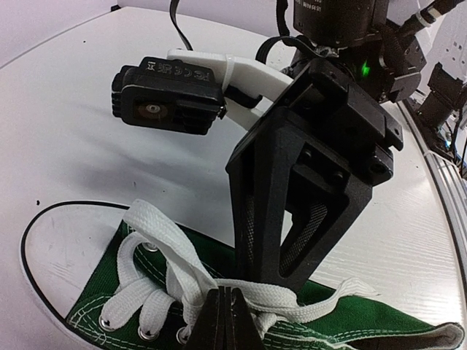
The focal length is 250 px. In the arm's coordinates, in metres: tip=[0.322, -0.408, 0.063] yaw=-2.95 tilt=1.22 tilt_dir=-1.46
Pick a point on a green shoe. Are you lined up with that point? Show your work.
Green shoe: at (120, 287)
Going straight down, the gripper lands at: (209, 318)
Error right in the image ≈ -0.047 m
Error up in the image ≈ 0.001 m
Image right, in the arm's axes = (cos(yaw), sin(yaw)) = (cos(-2.95), sin(-2.95)) = (-0.982, -0.190)
Image up, in the arm's axes = (-sin(yaw), cos(yaw)) = (0.190, -0.982)
Move = error right × image right + error up × image up = -0.047 × (-0.982, -0.190) + 0.001 × (0.190, -0.982) = (0.046, 0.008) m
New position = tip + move = (0.322, -0.408) + (0.046, 0.008) = (0.368, -0.400) m
Distance to move = √(0.046² + 0.008²) = 0.047 m
Lined up (within 0.02 m)? 0.047 ≥ 0.02, so no
